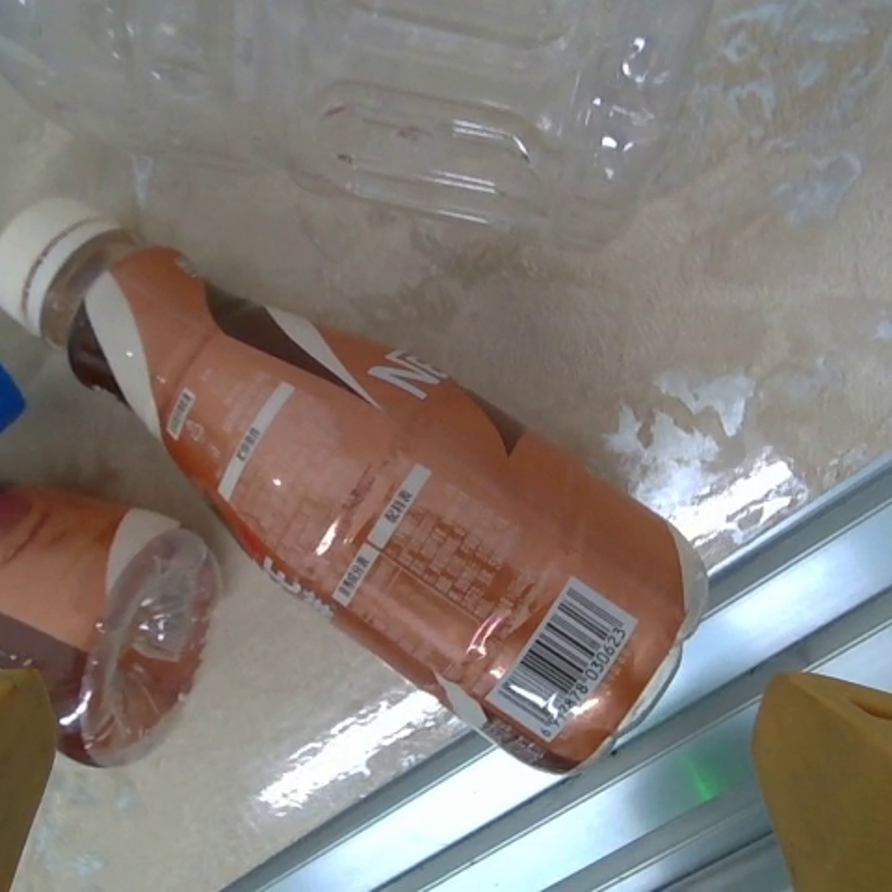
1. How far must the fingertips go to be at the brown-labelled bottle at x=383, y=530? I need it in cm.
4.1 centimetres.
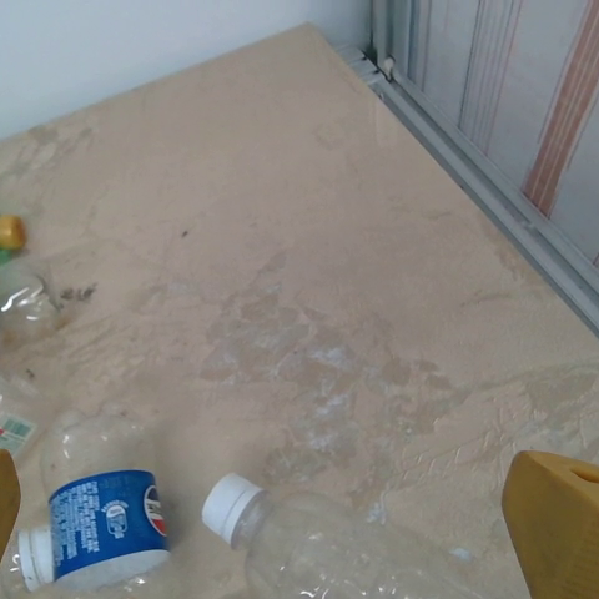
2. How far must the fingertips go to be at the blue-labelled bottle at x=102, y=518? I need it in cm.
18.0 centimetres.
